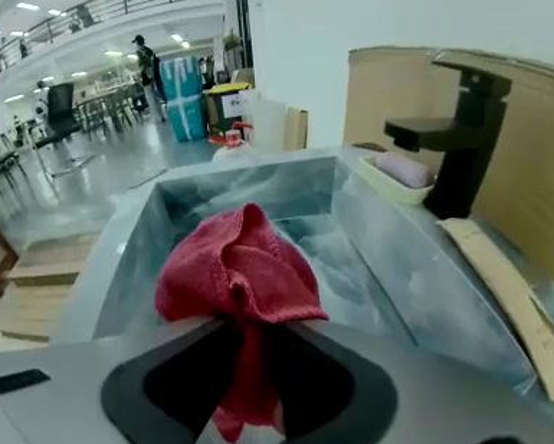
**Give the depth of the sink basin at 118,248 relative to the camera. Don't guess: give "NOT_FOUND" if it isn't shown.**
About 21.6 cm.

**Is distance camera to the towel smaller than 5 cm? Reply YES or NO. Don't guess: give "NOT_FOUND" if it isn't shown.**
NO

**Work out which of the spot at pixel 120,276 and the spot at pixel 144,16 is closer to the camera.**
It's the spot at pixel 120,276.

